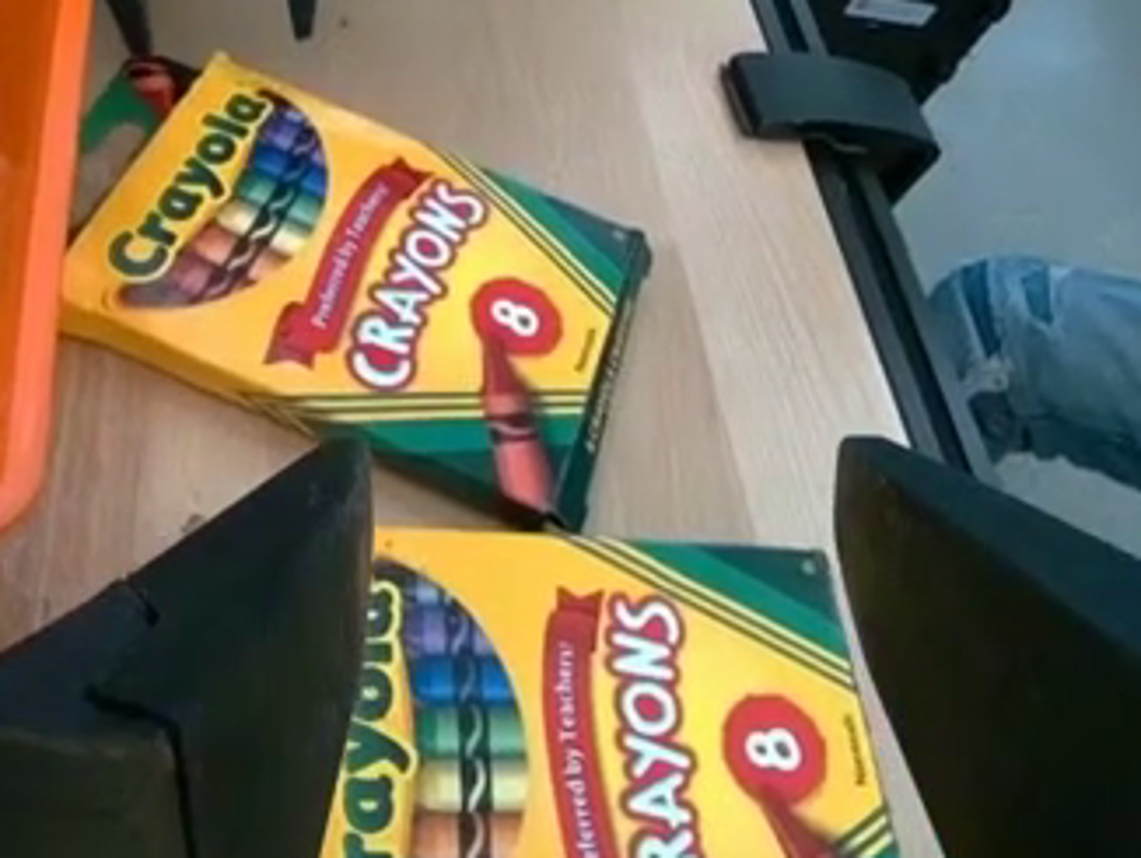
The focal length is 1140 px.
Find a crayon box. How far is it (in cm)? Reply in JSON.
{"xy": [383, 295], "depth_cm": 21.7}
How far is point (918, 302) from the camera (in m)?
0.267
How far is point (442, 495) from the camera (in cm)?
20.4
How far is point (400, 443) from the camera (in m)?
0.201
